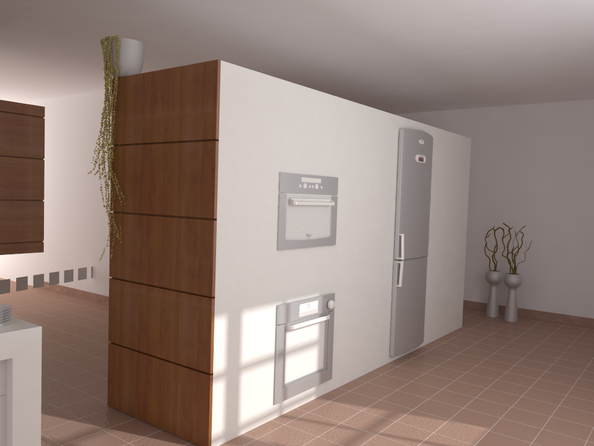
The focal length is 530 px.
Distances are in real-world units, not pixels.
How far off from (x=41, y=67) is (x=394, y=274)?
12.8 ft

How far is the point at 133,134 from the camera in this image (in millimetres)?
3099

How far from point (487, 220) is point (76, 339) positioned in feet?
15.7

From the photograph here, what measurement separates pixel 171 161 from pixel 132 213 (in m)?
0.47

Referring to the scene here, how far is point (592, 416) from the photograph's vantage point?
132 inches

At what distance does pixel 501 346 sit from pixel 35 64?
5.11 metres

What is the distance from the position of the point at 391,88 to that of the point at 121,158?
3.35 meters

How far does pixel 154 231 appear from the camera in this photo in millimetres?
3000

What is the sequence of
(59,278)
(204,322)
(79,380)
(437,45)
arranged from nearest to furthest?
(204,322) < (79,380) < (437,45) < (59,278)

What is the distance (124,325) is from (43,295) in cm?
415

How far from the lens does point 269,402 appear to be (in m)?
3.15

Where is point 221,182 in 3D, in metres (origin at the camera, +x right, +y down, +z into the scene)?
(-0.39, -0.21, 2.74)

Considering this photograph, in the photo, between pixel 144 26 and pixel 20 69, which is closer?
pixel 144 26

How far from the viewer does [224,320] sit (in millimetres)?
2811

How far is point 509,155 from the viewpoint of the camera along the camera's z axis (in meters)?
6.37

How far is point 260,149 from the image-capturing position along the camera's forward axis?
9.73ft

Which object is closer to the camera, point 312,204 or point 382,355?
point 312,204

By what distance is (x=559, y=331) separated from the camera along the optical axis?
5639mm

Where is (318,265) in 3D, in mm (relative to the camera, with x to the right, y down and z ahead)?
(141, 277, 3476)

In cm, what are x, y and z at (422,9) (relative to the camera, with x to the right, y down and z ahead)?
(77, -131, 327)

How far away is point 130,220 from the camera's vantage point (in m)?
3.13

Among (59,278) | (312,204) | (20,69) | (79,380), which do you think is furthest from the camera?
(59,278)

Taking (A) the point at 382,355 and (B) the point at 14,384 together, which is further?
(A) the point at 382,355
